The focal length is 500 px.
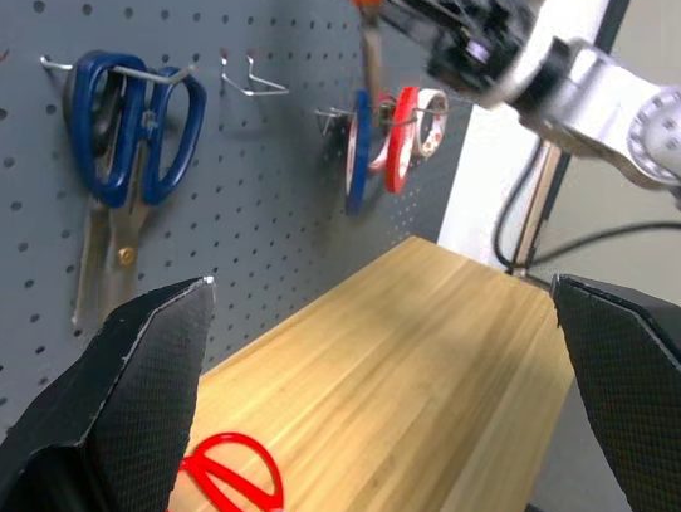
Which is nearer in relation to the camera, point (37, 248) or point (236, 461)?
point (37, 248)

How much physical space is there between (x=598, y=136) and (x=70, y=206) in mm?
304

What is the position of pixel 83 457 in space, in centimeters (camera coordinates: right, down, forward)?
(-3.0, 2.4, 5.8)

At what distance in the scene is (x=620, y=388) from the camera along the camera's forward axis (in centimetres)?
8.0

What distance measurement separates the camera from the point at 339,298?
0.602 meters

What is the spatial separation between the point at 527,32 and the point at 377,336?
0.355 m

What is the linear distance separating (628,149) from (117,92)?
288 millimetres

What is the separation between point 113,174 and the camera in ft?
0.847

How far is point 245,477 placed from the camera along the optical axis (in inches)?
14.63

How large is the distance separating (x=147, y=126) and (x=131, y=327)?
0.216 metres

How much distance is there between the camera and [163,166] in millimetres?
311

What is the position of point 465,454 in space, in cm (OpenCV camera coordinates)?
(10.7, 17.0, 42.3)

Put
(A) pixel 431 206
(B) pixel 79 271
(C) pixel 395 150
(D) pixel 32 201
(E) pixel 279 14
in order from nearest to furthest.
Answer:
(D) pixel 32 201, (B) pixel 79 271, (E) pixel 279 14, (C) pixel 395 150, (A) pixel 431 206

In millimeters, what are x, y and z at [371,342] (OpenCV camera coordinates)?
(32, 94, 535)

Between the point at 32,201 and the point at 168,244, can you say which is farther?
the point at 168,244

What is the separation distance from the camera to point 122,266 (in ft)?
0.991

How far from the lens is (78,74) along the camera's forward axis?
0.231 metres

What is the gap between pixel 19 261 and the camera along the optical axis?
256mm

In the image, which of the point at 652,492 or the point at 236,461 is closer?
the point at 652,492

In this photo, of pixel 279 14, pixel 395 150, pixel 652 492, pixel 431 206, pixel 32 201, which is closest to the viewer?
pixel 652 492

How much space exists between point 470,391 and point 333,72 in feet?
1.085

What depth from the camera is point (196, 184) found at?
1.118ft

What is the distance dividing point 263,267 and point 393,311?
0.199 m
